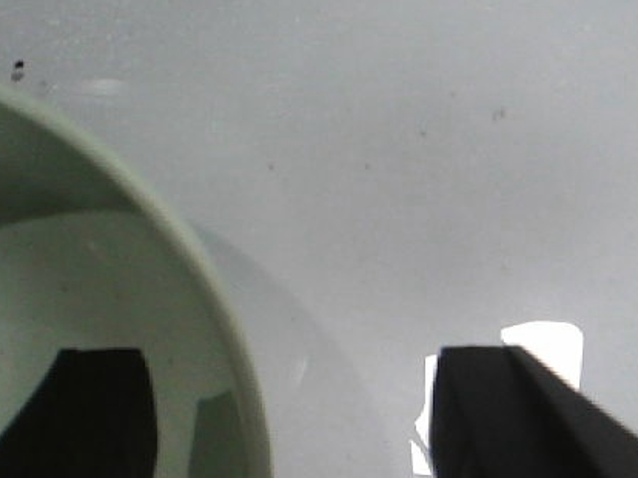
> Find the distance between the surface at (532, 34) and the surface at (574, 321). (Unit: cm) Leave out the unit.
6.5
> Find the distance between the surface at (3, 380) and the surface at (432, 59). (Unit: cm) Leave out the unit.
12.6
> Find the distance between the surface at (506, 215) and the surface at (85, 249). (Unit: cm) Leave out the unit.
9.7
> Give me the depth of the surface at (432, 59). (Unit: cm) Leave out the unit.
17.0
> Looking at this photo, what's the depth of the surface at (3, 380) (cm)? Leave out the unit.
18.2
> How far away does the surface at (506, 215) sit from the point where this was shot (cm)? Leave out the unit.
17.4
